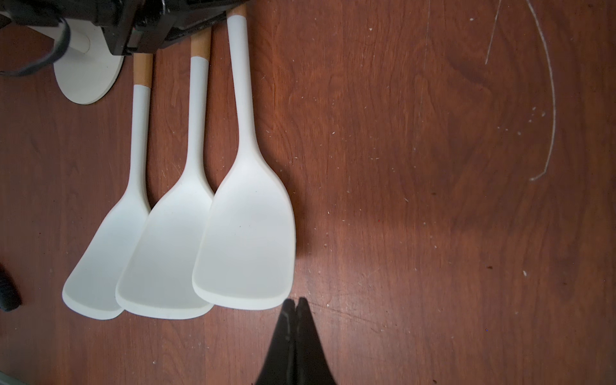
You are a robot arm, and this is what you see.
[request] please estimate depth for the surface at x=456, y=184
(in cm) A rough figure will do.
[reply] It's 15 centimetres away.
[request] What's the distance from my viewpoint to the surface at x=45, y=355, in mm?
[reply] The camera is 309 millimetres from the surface at x=45, y=355.
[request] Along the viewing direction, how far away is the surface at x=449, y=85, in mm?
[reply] Around 155 millimetres.
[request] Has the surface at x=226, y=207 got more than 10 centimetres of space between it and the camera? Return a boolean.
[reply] True
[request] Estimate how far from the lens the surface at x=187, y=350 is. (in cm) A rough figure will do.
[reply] That's 23 centimetres.
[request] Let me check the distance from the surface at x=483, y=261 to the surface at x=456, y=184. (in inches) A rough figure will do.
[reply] Close to 2 inches.
